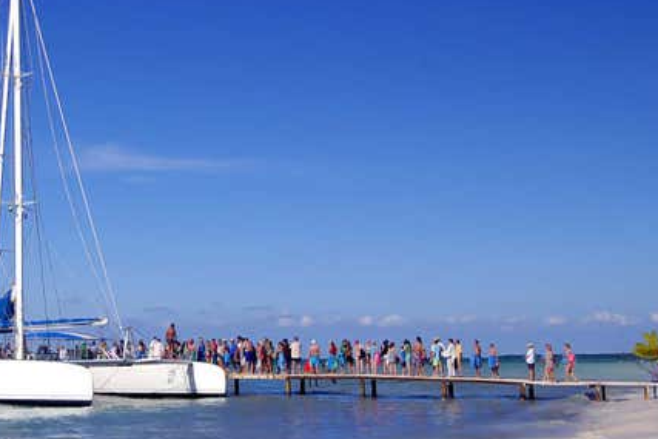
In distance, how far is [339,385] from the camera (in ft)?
179

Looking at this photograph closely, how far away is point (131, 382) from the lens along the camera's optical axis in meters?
37.6

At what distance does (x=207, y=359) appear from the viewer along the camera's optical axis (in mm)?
45290

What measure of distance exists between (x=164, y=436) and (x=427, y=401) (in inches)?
819

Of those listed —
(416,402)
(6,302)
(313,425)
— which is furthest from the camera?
(416,402)

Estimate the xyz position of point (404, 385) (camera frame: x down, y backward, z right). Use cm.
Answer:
(1037, -5760, 463)

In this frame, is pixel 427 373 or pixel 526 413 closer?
pixel 526 413

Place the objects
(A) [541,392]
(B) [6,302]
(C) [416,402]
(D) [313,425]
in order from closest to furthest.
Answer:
(D) [313,425]
(B) [6,302]
(C) [416,402]
(A) [541,392]

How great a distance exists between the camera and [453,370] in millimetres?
42241

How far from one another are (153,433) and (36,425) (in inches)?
179

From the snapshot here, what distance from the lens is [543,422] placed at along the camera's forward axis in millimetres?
30566

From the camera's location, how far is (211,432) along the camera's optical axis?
25.8 meters

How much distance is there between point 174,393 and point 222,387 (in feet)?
6.71

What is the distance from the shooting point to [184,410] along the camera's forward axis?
33950 millimetres

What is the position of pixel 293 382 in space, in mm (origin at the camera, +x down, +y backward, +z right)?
(9725, -54428, -2135)

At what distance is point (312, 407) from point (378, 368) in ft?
21.6

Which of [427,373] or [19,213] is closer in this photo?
[19,213]

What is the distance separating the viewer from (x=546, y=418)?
32.7 m

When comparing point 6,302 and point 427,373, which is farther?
point 427,373

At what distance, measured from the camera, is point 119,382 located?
3765cm

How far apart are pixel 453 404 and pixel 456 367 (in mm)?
2023

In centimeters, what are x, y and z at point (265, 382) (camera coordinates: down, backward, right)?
(1117, -6232, -434)

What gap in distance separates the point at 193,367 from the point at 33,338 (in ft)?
22.9
